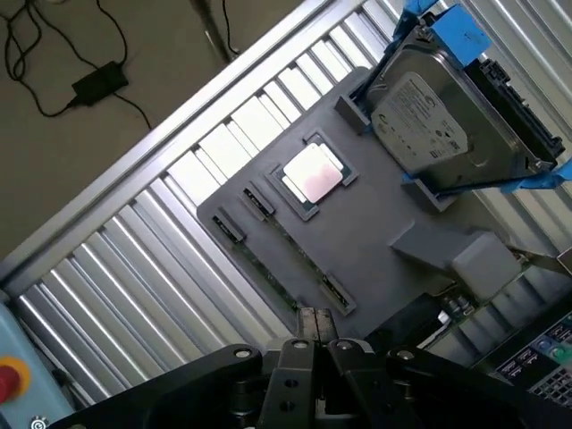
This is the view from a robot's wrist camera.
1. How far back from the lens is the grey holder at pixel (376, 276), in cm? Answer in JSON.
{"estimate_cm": 32.5}
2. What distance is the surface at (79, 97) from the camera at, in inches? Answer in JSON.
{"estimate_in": 45.9}
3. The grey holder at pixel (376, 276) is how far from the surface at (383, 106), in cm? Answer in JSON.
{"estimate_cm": 15.2}
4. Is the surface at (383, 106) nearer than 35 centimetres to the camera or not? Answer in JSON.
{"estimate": true}
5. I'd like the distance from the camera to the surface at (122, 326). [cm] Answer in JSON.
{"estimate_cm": 33.9}
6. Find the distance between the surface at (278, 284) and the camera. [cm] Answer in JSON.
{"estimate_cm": 32.5}
